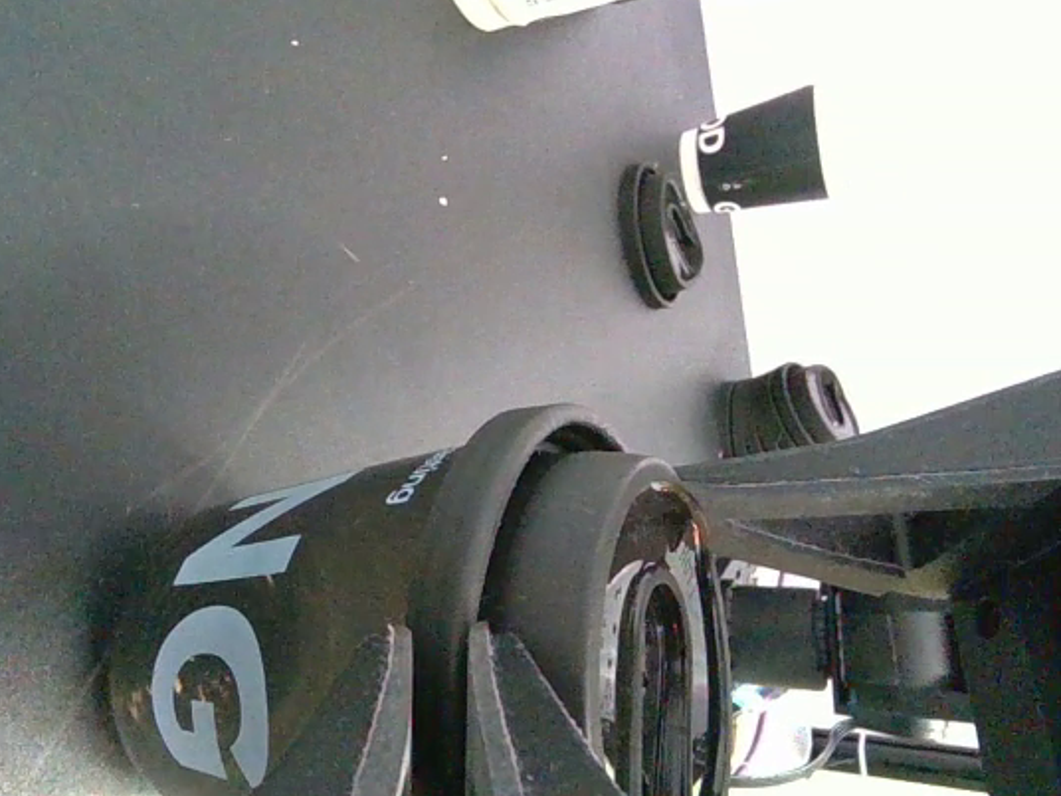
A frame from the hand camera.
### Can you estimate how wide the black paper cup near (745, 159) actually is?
0.092 m.

